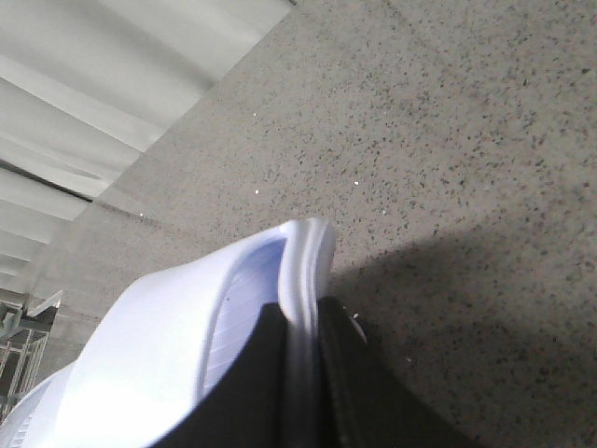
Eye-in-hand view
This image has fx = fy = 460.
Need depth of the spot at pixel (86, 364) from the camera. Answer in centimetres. 17.4 cm.
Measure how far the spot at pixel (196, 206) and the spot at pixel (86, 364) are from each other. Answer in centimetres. They're about 32.8 cm apart.
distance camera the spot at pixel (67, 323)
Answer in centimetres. I'd estimate 69.5 cm.
